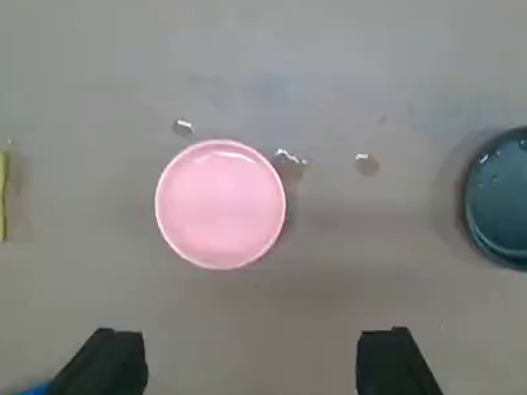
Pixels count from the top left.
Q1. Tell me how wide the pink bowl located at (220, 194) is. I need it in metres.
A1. 0.134

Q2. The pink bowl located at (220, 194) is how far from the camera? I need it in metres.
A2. 0.549

